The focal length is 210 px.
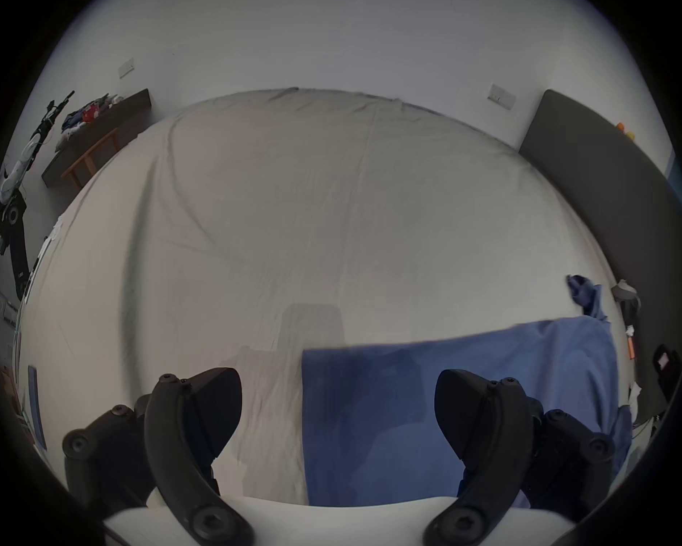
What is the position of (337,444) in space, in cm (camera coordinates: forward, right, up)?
(10.8, -0.2, -11.6)

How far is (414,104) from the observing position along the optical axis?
29.53 inches

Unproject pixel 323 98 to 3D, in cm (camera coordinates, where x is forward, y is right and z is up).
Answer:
(59.4, -6.5, 65.6)

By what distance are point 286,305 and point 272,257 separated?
52 millimetres

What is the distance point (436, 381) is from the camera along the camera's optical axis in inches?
5.37

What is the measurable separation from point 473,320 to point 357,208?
17.8cm

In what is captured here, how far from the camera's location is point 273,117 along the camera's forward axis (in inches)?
16.77

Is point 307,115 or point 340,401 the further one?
point 307,115

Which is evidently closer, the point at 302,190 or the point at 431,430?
the point at 431,430

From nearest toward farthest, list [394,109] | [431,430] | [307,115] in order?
[431,430] → [307,115] → [394,109]

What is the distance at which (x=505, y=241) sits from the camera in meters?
0.242

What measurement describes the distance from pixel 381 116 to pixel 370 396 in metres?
0.695

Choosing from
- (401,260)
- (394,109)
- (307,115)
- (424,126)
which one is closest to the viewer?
(401,260)

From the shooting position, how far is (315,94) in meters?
0.635

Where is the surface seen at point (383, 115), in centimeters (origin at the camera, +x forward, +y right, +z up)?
(52.4, 13.6, 50.2)

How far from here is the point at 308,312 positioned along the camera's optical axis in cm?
16.0

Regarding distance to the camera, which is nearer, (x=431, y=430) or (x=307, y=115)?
(x=431, y=430)

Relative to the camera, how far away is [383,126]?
446 mm

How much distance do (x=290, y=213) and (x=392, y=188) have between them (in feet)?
0.484

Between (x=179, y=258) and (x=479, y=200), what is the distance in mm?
445

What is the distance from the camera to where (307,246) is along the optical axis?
197 millimetres

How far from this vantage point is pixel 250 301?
0.521 ft

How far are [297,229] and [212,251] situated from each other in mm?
92
